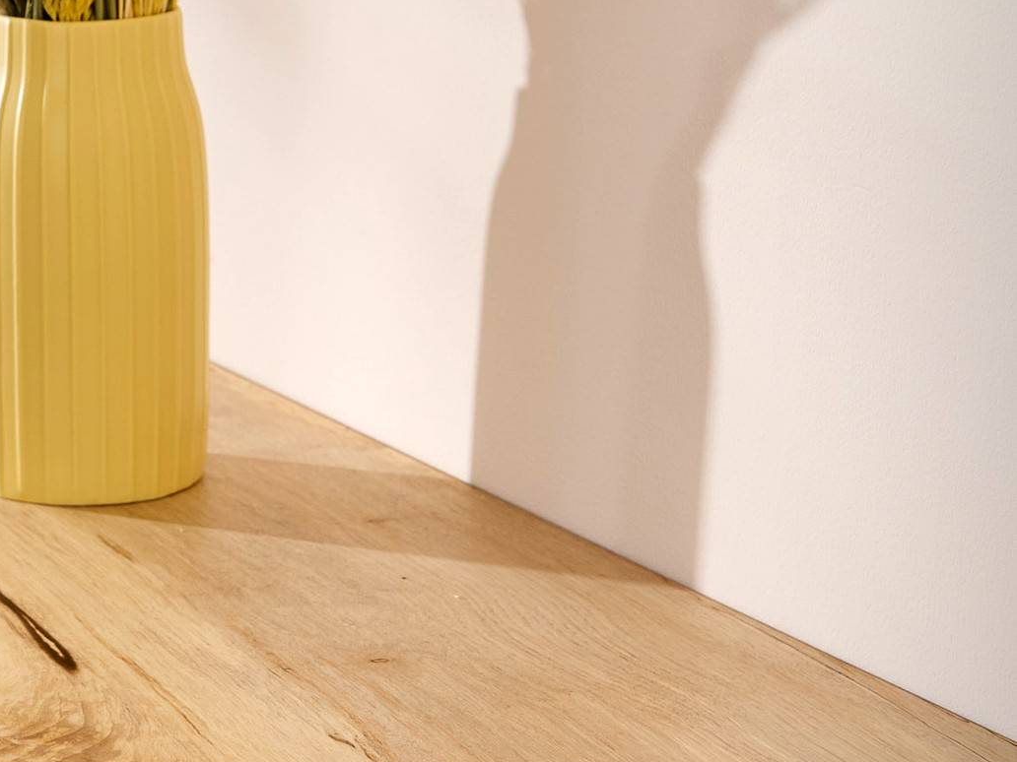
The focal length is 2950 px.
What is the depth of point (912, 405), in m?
1.063
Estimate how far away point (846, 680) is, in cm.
108.7
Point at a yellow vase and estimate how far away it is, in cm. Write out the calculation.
Pixel: (82, 265)
Endpoints: (79, 27), (82, 502)
Apparent size = √((82 − 79)² + (502 − 27)²) = 475 px
Physical size ≈ 19.5 cm
Depth = focal length × physical size ÷ apparent size = 2950 × 19.5 ÷ 475 = 121.1 cm
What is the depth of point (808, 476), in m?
1.107
